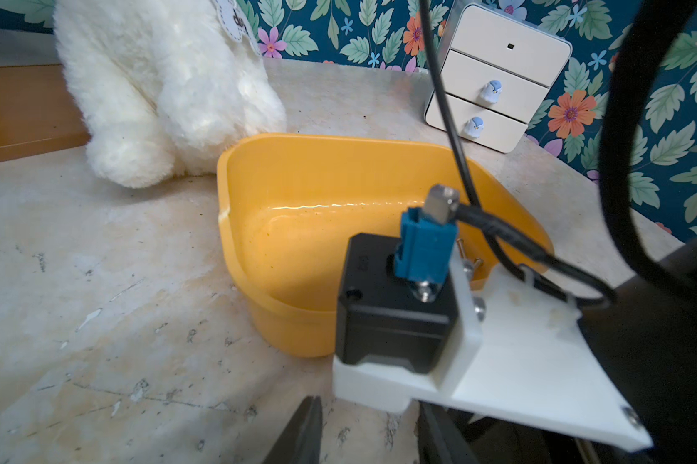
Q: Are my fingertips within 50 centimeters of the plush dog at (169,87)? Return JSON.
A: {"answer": true}
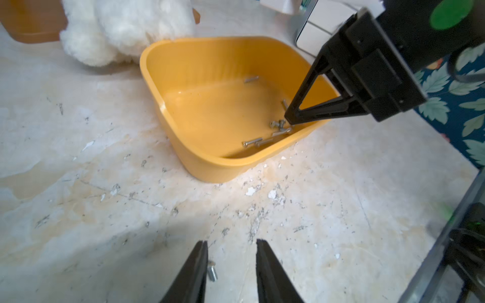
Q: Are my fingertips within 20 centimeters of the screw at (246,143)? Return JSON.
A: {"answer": true}
